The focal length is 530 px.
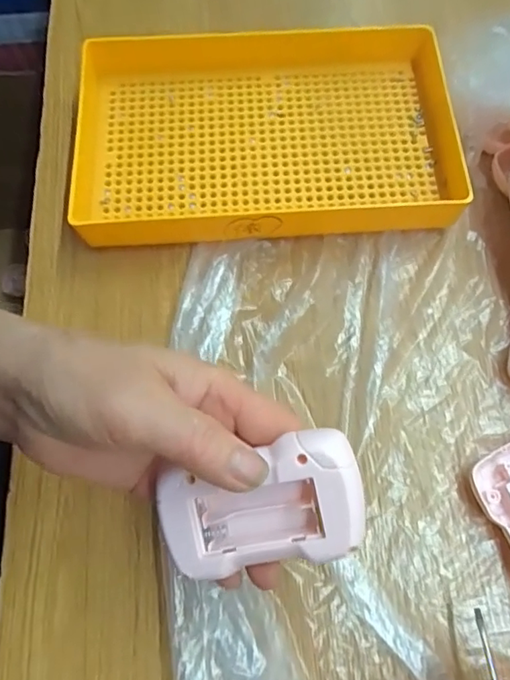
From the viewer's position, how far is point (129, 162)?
0.371 meters

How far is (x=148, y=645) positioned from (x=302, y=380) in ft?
0.522

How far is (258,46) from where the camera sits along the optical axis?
37.2 centimetres

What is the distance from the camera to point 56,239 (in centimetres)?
36.0

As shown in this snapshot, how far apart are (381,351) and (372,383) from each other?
0.020 metres

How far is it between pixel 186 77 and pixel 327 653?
1.238ft

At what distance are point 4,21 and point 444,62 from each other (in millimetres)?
958

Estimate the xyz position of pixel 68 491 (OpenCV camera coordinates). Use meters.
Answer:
(-0.101, 0.082, 0.307)

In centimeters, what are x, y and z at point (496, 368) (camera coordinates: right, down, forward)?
(15.0, 1.6, 32.1)

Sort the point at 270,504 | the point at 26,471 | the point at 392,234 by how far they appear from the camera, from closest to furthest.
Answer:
the point at 270,504 → the point at 26,471 → the point at 392,234

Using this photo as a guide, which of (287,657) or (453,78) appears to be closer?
(287,657)

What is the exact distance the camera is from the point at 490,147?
354 mm

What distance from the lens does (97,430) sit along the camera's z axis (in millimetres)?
206

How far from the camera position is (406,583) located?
287 mm

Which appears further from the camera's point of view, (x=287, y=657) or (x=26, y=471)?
(x=26, y=471)

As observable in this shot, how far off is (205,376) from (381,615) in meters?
0.157

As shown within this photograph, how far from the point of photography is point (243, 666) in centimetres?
25.7

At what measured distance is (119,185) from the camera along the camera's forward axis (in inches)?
14.34

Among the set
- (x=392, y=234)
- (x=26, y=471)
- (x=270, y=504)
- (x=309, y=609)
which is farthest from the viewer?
(x=392, y=234)

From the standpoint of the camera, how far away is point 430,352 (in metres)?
0.325

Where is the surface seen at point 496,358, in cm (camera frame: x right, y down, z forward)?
(15.1, 1.0, 32.2)

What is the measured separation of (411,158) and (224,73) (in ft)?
0.501
